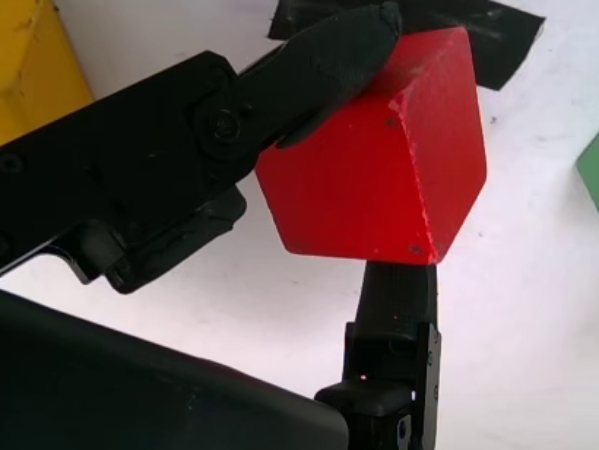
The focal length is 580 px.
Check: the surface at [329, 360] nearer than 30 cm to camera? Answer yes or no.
No.
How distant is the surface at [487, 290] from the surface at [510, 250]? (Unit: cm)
3.6 cm.
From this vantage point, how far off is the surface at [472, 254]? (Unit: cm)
29.1 cm.
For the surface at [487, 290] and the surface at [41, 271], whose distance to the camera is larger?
The surface at [487, 290].
